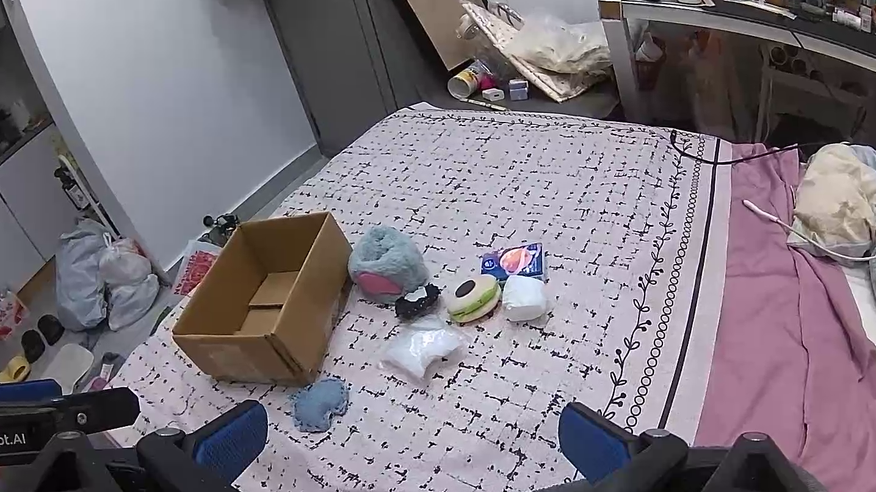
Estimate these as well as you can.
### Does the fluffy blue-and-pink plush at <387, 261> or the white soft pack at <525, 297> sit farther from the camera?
the fluffy blue-and-pink plush

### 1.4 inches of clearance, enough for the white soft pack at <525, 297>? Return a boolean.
false

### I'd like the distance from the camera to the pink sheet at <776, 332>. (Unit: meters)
0.355 meters

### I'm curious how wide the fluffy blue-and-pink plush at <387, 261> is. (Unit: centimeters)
8.6 centimeters

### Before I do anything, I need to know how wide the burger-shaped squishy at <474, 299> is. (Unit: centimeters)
4.3 centimeters

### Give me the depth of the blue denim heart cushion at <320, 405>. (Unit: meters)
0.446 meters

